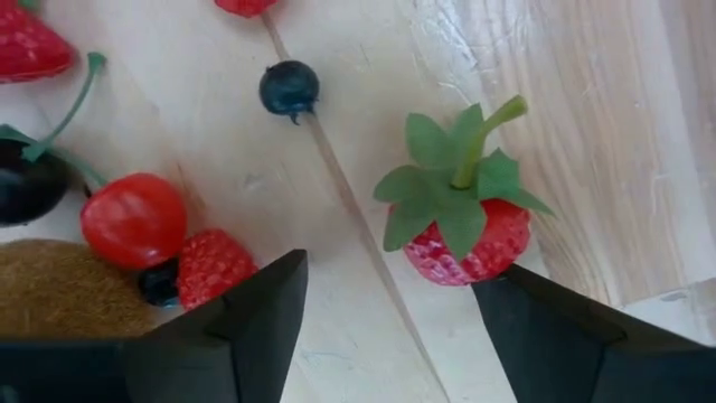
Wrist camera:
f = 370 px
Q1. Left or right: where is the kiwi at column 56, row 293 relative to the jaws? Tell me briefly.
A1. Left.

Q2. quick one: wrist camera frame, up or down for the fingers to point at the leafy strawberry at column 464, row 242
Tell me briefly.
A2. Up, in the camera frame.

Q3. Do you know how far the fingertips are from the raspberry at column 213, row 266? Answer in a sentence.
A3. It measures 51 mm.

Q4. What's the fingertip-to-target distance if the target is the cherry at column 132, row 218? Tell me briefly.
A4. Approximately 71 mm.

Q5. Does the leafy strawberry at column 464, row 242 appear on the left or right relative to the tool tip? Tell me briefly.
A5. Right.

